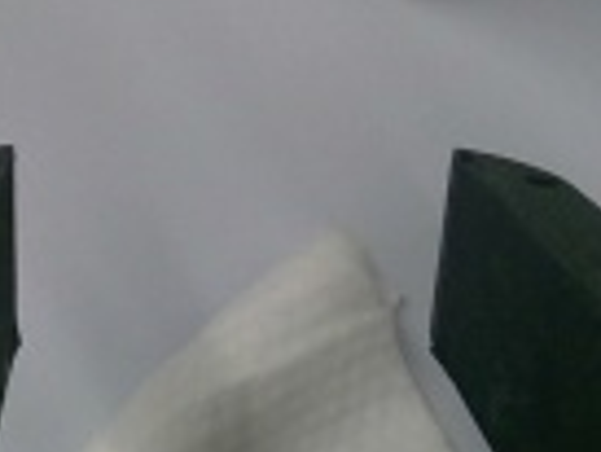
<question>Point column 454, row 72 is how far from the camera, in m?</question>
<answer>0.192 meters</answer>
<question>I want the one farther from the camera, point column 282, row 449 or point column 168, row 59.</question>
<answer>Point column 168, row 59</answer>
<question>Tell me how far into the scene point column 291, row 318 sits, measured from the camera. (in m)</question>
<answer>0.168 meters</answer>
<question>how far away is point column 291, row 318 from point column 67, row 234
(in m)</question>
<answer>0.044 meters</answer>
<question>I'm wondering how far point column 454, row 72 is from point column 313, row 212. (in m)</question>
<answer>0.041 meters</answer>
